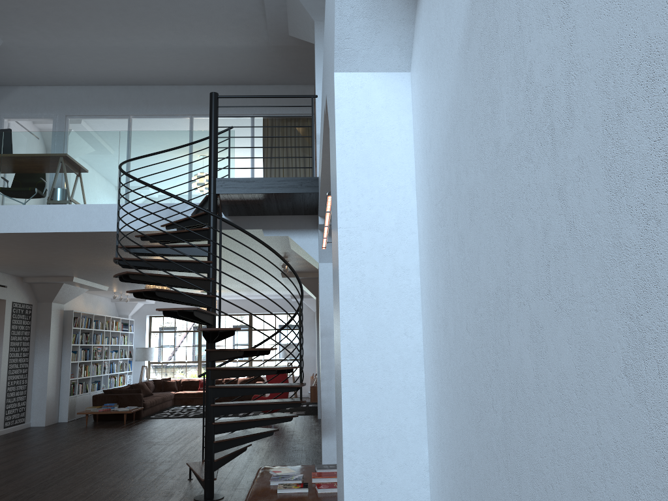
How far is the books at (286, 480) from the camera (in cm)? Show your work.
Edges: (270, 480), (303, 478)
True span ~ 25.8 cm
Span in the image = sqrt((303 - 270)**2 + (480 - 478)**2) = 33 px
Focal length ~ 580 px
Distance from the camera = focal length * true span / span in the image = 580 * 25.8 / 33 = 453.5 cm
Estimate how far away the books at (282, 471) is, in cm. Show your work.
Edges: (269, 472), (295, 470)
True span ~ 22.0 cm
Span in the image = sqrt((295 - 269)**2 + (472 - 470)**2) = 26 px
Distance from the camera = focal length * true span / span in the image = 580 * 22.0 / 26 = 490.8 cm
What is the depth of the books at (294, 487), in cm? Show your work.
Edges: (277, 488), (308, 487)
True span ~ 22.4 cm
Span in the image = sqrt((308 - 277)**2 + (488 - 487)**2) = 31 px
Distance from the camera = focal length * true span / span in the image = 580 * 22.4 / 31 = 419.1 cm
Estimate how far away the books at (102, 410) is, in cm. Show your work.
Edges: (90, 410), (111, 409)
True span ~ 42.3 cm
Span in the image = sqrt((111 - 90)**2 + (410 - 409)**2) = 21 px
Distance from the camera = focal length * true span / span in the image = 580 * 42.3 / 21 = 1168.3 cm
